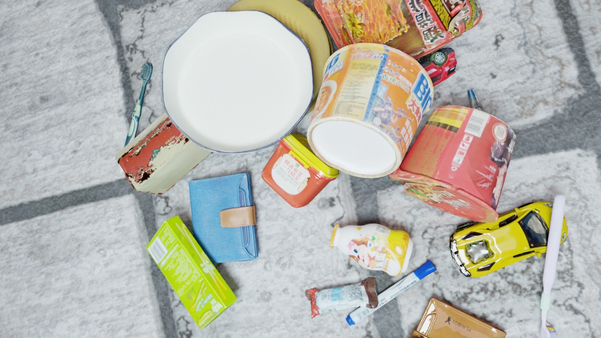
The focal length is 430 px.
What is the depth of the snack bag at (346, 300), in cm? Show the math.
Opposite edges: (306, 297), (376, 286)
Physical size across the line of sight: about 9.9 cm
Size in pixels = sqrt((376 - 306)^2 + (297 - 286)^2) = 71 px
Depth = focal length * physical size / size in pixels = 430 * 9.9 / 71 = 60.0 cm
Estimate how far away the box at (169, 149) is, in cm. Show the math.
Opposite edges: (130, 183), (185, 135)
Physical size across the line of sight: about 11.1 cm
Size in pixels = sqrt((185 - 130)^2 + (183 - 135)^2) = 73 px
Depth = focal length * physical size / size in pixels = 430 * 11.1 / 73 = 65.4 cm
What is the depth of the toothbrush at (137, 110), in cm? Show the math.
Opposite edges: (147, 62), (126, 146)
Physical size across the line of sight: about 14.4 cm
Size in pixels = sqrt((147 - 126)^2 + (146 - 62)^2) = 87 px
Depth = focal length * physical size / size in pixels = 430 * 14.4 / 87 = 71.2 cm
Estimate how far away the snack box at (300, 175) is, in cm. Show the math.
Opposite edges: (277, 146), (321, 191)
Physical size across the line of sight: about 9.0 cm
Size in pixels = sqrt((321 - 277)^2 + (191 - 146)^2) = 63 px
Depth = focal length * physical size / size in pixels = 430 * 9.0 / 63 = 61.4 cm
